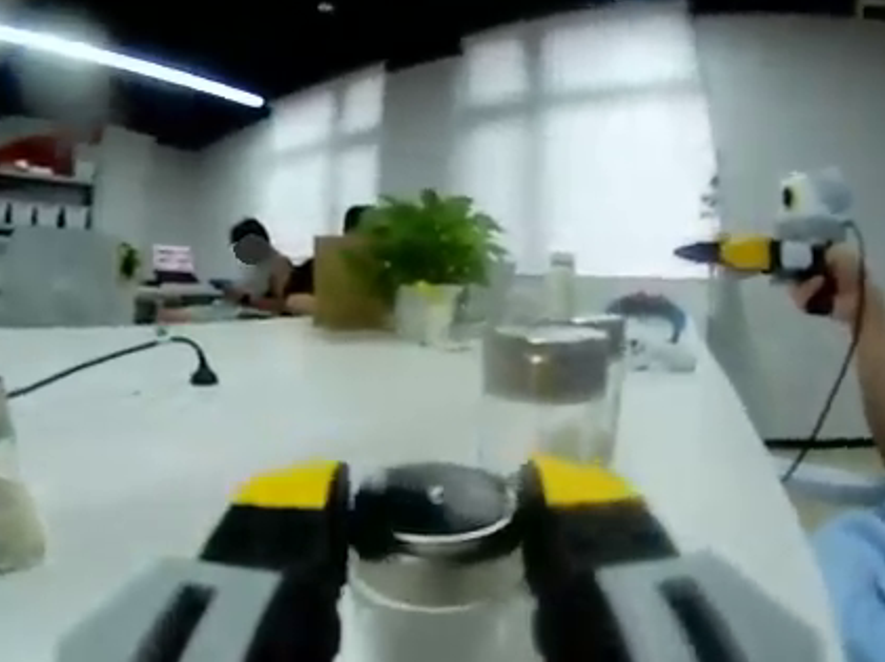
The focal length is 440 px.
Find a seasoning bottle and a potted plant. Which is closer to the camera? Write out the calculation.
Seasoning bottle: pixel (545, 370), depth ≈ 16.3 cm
Potted plant: pixel (429, 244), depth ≈ 102.9 cm
Comparison: 16.3 < 102.9
Answer: seasoning bottle
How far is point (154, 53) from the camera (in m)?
2.858
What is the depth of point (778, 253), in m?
0.322
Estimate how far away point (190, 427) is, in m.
0.334
